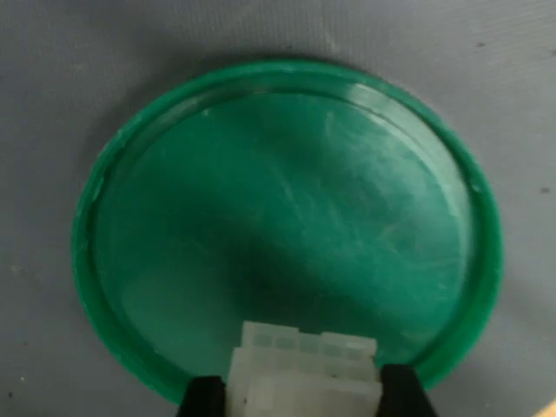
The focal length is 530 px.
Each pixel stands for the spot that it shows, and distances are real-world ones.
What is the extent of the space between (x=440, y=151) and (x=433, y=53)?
1.9 centimetres

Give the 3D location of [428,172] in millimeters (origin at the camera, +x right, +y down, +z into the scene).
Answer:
(30, -7, 106)

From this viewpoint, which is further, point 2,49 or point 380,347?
point 380,347

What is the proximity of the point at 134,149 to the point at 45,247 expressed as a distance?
0.033 metres

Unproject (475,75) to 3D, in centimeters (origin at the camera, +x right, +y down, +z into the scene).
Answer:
(3.7, -2.5, 10.0)

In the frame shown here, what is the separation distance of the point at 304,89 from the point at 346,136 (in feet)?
0.041

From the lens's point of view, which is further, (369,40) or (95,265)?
(95,265)

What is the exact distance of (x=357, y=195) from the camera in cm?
10.9

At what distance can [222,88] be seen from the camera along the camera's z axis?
10.0 cm

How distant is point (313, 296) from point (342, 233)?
0.057ft

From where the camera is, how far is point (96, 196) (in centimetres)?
11.1

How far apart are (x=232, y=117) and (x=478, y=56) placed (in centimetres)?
4.7

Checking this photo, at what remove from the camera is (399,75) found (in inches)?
3.94

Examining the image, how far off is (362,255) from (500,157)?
0.034 meters

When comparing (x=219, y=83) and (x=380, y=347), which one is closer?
(x=219, y=83)

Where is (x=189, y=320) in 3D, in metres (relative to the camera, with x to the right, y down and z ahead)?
(-0.021, 0.026, 0.124)

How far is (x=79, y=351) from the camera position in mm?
132

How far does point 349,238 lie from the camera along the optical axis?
0.113 m

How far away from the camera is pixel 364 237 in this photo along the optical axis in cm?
11.3

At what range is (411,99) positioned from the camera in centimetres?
10.0

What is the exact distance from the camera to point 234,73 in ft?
0.320
